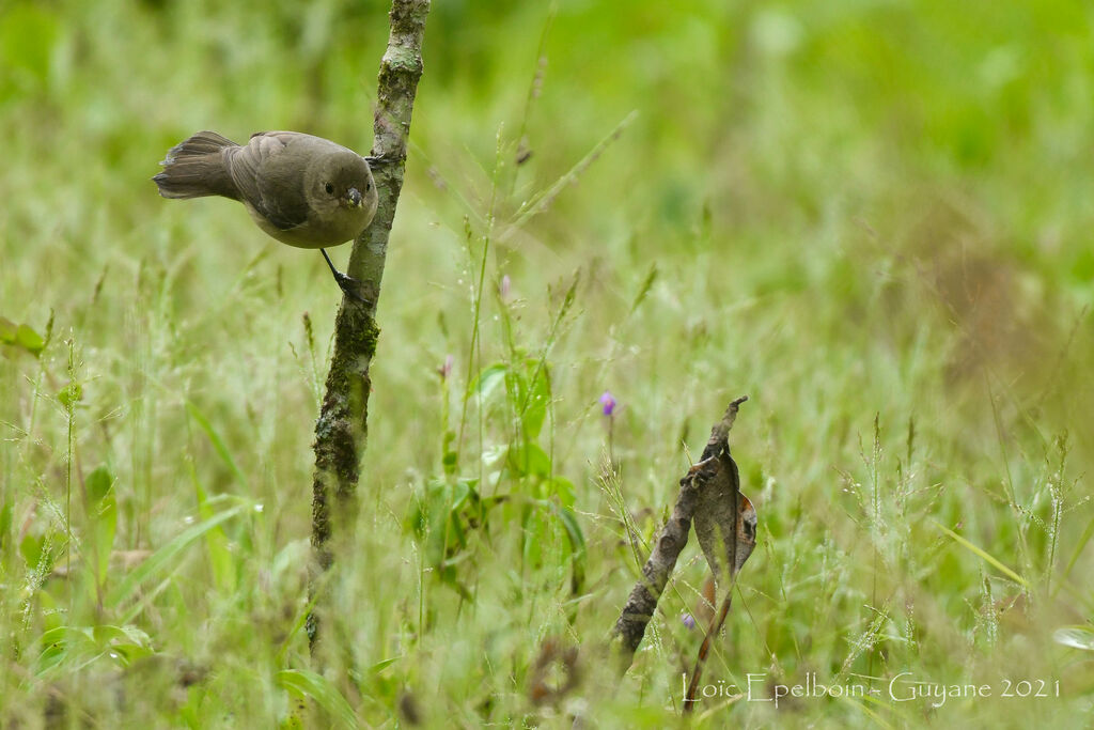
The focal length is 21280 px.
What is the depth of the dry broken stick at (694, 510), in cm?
917.8
